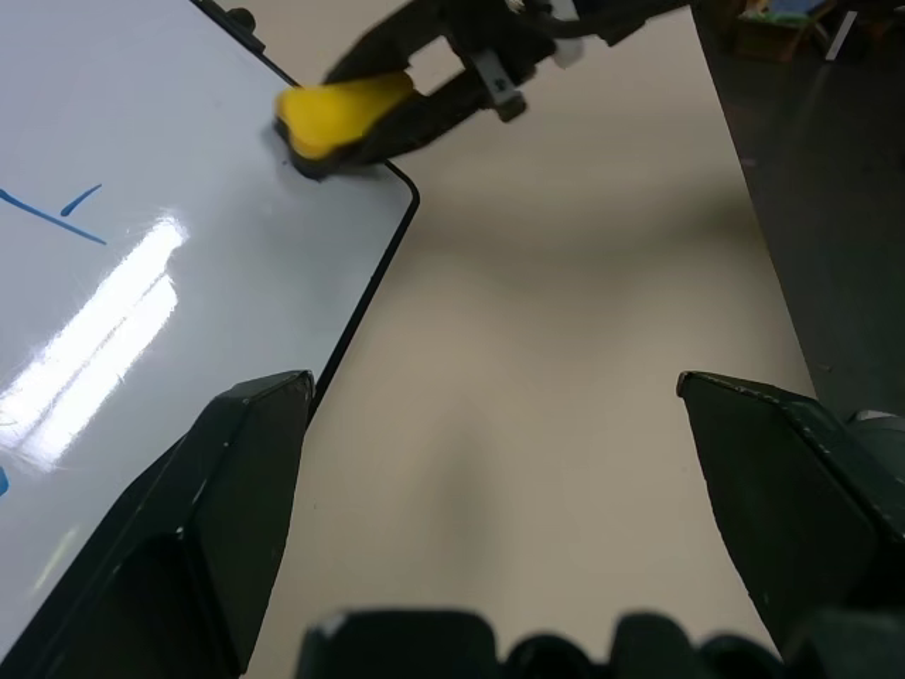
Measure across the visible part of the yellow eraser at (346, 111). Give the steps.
True size ≈ 2.6 cm
Endpoints: (342, 82), (351, 142)
Size in the image = √((351 − 342)² + (142 − 82)²) = 61 px
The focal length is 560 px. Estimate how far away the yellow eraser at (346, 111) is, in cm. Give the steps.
Distance = focal length × true size / size in the image = 560 × 2.6 / 61 = 23.9 cm
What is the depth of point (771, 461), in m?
0.075
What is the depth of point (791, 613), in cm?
7.1
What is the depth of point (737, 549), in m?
0.083
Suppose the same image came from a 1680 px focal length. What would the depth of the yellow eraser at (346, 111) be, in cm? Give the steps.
Distance = focal length × true size / size in the image = 1680 × 2.6 / 61 = 71.6 cm
